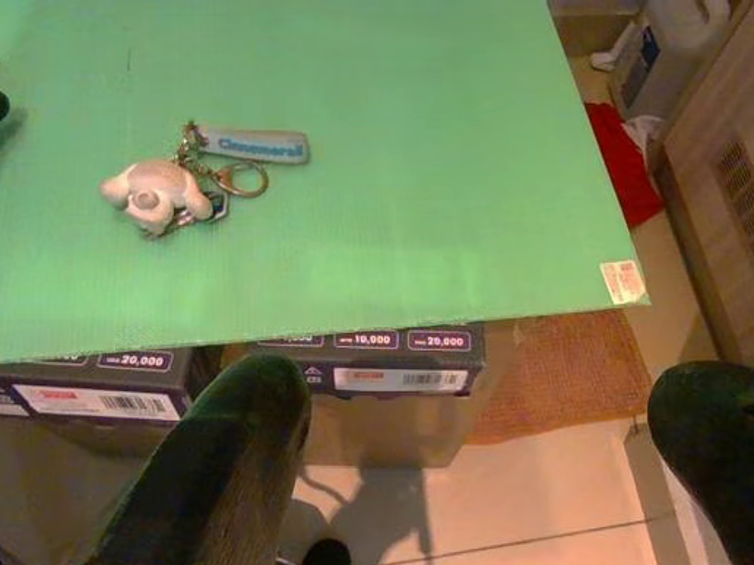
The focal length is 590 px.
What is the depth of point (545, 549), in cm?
78.3
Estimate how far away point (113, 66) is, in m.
0.363
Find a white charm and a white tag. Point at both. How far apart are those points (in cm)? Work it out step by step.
White charm: pixel (152, 189), depth ≈ 30.0 cm
White tag: pixel (48, 400), depth ≈ 29.5 cm
Gap in the image plane ≈ 11.9 cm
Depth gap = 30.0 − 29.5 = 0.5 cm
Total distance = √(gap in the image plane² + depth gap²) = √(11.9² + 0.5²) = 11.9 cm
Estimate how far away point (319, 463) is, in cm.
78.0
